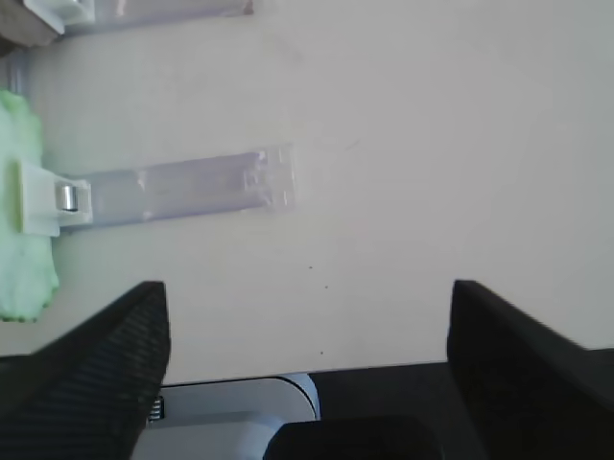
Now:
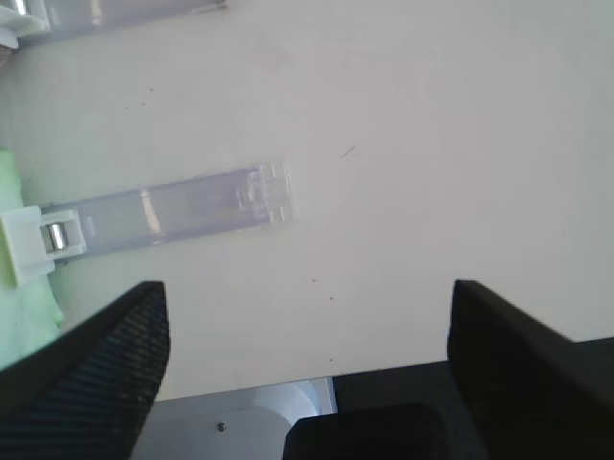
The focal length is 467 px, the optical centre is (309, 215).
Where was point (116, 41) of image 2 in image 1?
[150, 35]
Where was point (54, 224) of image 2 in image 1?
[67, 186]
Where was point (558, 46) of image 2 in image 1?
[551, 60]
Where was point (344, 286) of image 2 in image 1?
[341, 274]
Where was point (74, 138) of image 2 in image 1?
[99, 117]
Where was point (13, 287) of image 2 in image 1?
[19, 231]
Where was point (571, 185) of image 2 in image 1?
[568, 188]
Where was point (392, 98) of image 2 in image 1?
[396, 97]
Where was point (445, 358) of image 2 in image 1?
[444, 359]
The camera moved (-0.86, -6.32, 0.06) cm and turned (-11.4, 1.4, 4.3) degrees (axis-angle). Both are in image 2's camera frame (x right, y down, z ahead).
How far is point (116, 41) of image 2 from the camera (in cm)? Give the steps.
Match in image 1: (150, 35)
Lens distortion: small
With the camera's turn undone = (150, 35) rotated by (11.4, -1.4, -4.3) degrees = (102, -70)
Disparity in y = -70 − 41 = -111 px
Pixels from centre = -70 − 215 = -285 px
Depth = (focal length × move down − pixels from centre × move ahead) ÷ disparity = (467 × (-6.32) − (-285) × 0.06) ÷ (-111) = (-2951.44 − (-17.1)) ÷ (-111) = -2934.34 ÷ (-111) = 26.4 cm
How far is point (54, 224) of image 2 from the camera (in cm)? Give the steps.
Match in image 1: (67, 186)
Lens distortion: small
With the camera's turn undone = (67, 186) rotated by (11.4, -1.4, -4.3) degrees = (40, 109)
Disparity in y = 109 − 224 = -115 px
Pixels from centre = 109 − 215 = -106 px
Depth = (focal length × move down − pixels from centre × move ahead) ÷ disparity = (467 × (-6.32) − (-106) × 0.06) ÷ (-115) = (-2951.44 − (-6.36)) ÷ (-115) = -2945.08 ÷ (-115) = 25.6 cm
